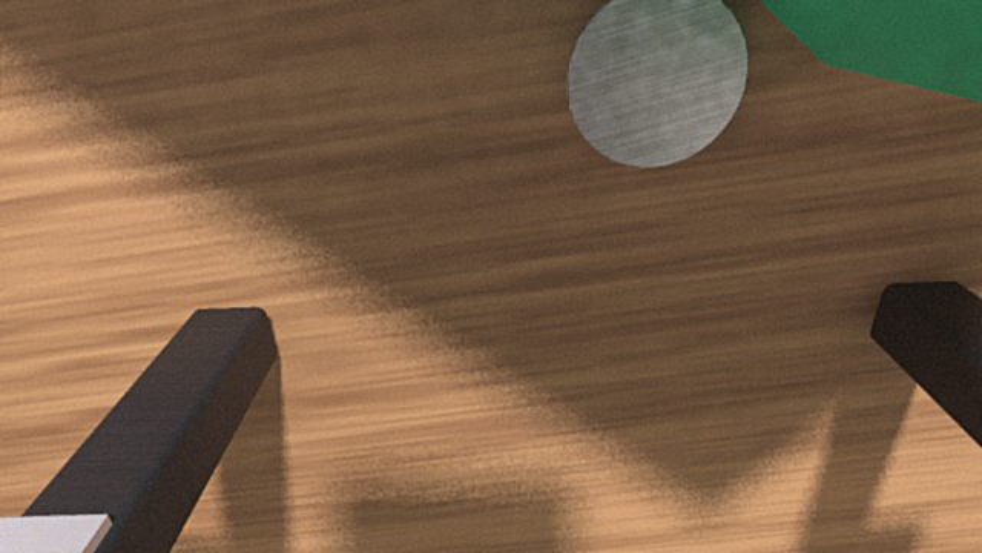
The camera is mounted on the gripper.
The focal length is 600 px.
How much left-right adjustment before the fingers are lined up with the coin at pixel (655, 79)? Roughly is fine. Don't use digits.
Nine millimetres right
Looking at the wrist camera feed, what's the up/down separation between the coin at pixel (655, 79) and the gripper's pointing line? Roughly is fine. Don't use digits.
Thirty-seven millimetres up
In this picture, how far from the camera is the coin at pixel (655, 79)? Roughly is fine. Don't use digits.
Seventy-seven millimetres
